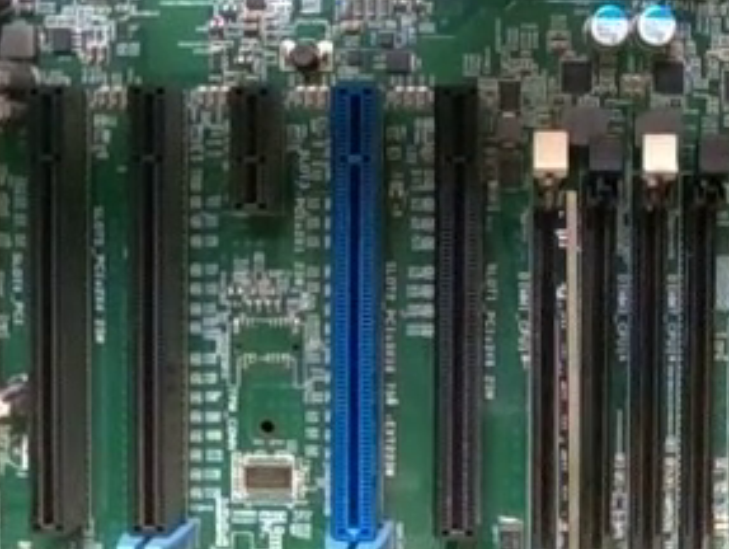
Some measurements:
What's the depth to point 636,194?
(A) 16.7 inches
(B) 5.3 inches
(C) 11.4 inches
(D) 7.8 inches
D

What's the depth to point 430,435?
(A) 8.2 inches
(B) 3.8 inches
(C) 1.8 inches
A

What's the depth to point 415,352?
(A) 0.8 inches
(B) 3.8 inches
(C) 1.7 inches
(D) 8.2 inches
D

